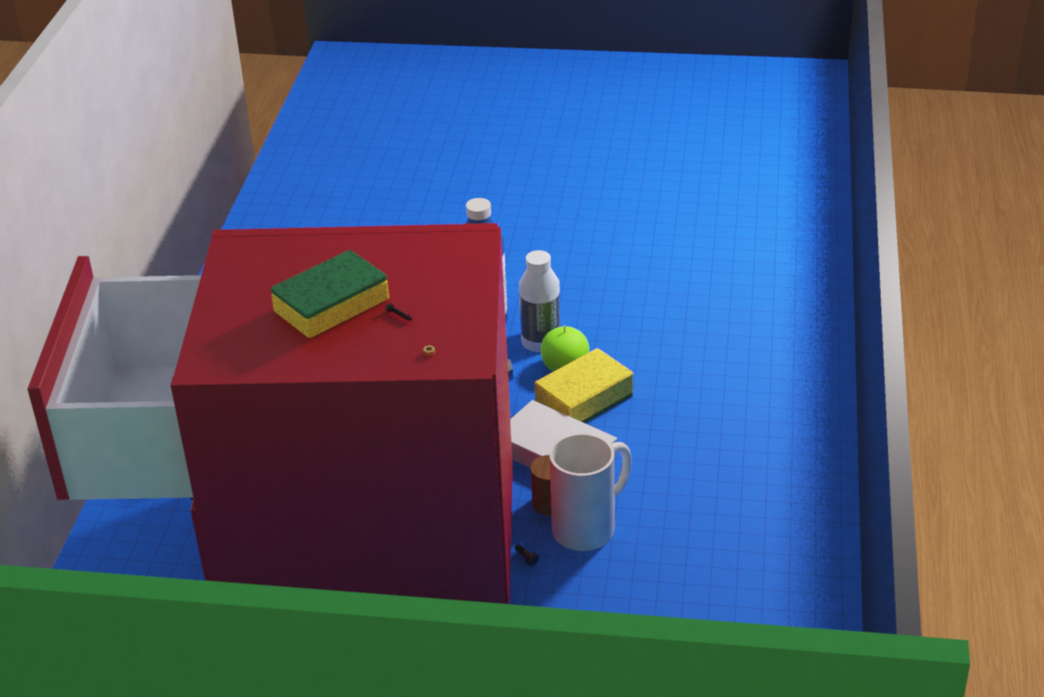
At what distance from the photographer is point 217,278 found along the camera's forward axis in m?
1.720

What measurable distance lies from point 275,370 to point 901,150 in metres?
2.624

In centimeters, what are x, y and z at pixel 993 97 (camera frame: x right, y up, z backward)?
(113.8, 60.5, -410.7)

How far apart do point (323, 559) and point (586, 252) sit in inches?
29.62

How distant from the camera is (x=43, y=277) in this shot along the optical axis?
2.153 metres

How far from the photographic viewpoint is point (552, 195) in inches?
96.14

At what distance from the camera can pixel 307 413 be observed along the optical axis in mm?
1603

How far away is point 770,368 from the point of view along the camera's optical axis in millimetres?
2110

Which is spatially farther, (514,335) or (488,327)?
(514,335)

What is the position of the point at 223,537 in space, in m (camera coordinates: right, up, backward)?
(-0.299, -0.189, -1.703)

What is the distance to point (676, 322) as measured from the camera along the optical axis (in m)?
2.191

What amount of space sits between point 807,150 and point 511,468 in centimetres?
83.4

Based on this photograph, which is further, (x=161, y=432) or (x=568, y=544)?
(x=568, y=544)

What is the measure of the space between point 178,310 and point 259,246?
128 mm

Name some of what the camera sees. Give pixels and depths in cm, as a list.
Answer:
- bottle (538, 300): 210.3 cm
- mug (585, 489): 181.2 cm

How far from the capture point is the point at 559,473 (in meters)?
1.813

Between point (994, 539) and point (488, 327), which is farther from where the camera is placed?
point (994, 539)

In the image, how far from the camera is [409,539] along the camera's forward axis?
1703mm
